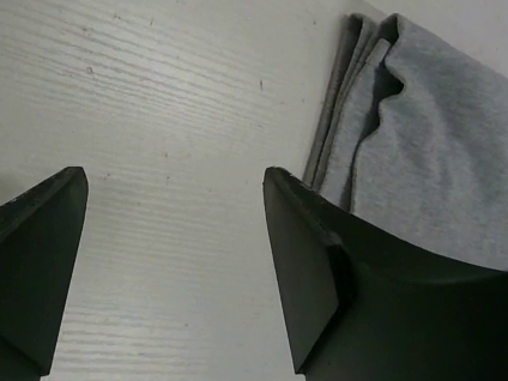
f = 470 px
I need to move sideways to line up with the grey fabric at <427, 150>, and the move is 15 centimeters to the right.
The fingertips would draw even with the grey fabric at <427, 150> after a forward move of 8 centimeters.
